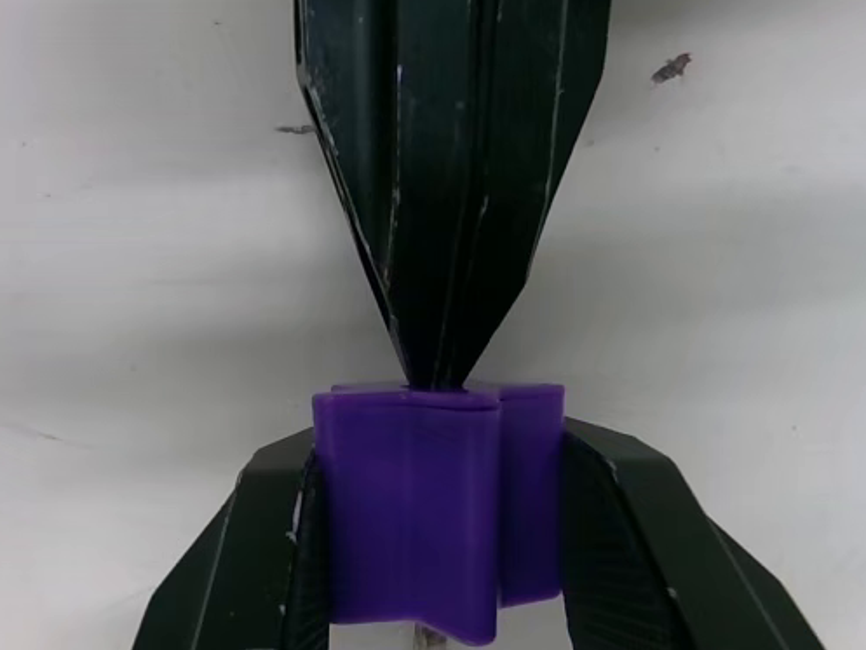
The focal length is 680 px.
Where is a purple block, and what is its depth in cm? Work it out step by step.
Location: (439, 511)
Edges: (439, 391), (439, 633)
Size in the image = 633 - 391 = 242 px
Physical size ≈ 3.0 cm
Depth = focal length · physical size / size in the image = 680 · 3.0 / 242 = 8.4 cm
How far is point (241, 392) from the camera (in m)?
0.106
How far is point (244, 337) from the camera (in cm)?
10.6
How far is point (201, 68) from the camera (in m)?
0.104
